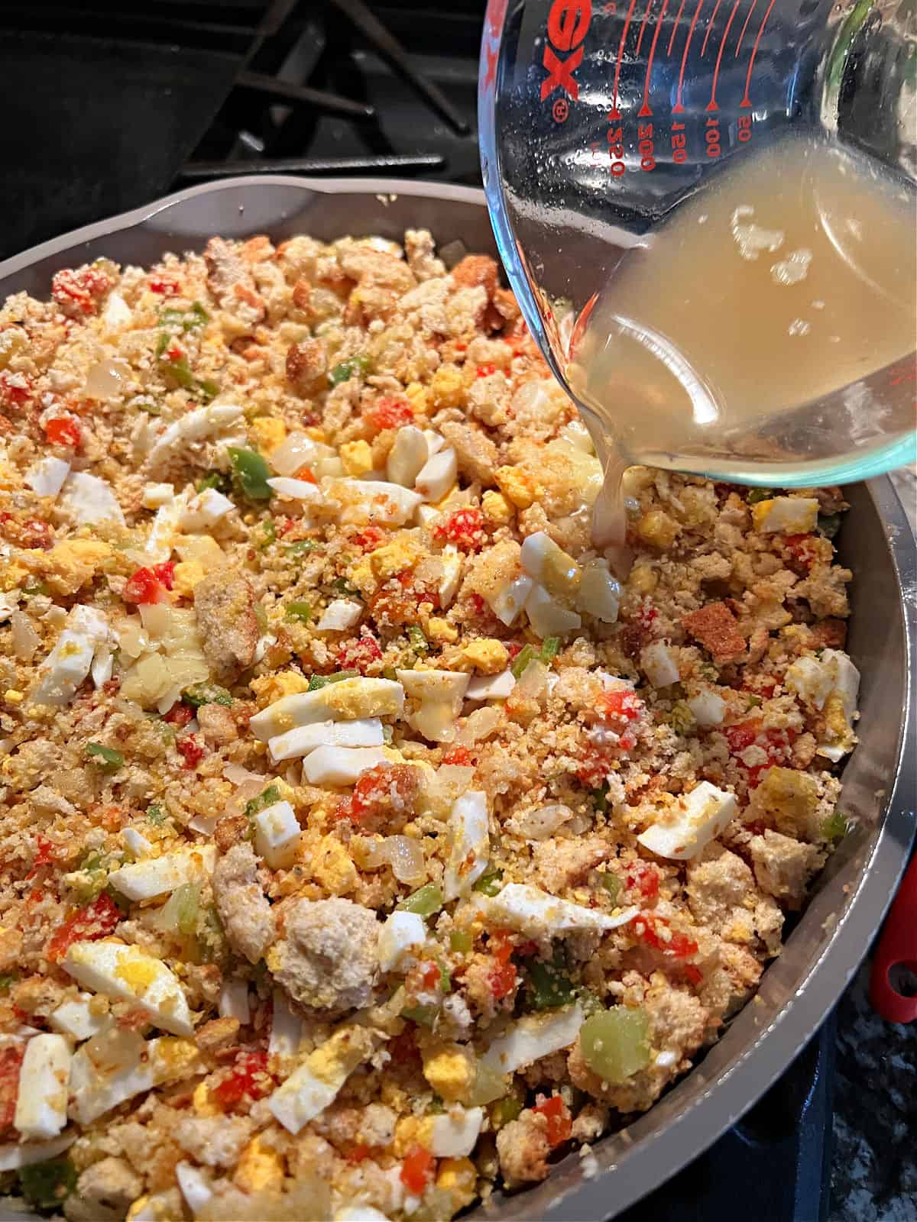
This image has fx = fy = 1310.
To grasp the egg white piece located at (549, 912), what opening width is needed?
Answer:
~0.8cm.
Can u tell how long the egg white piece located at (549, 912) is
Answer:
~3.0cm.
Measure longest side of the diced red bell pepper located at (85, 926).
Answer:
~1.8cm.
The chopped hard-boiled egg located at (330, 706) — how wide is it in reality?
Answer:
~0.8cm.
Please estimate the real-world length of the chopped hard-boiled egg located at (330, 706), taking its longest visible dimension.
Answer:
~3.6cm.
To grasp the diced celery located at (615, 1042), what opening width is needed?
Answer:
~1.4cm.
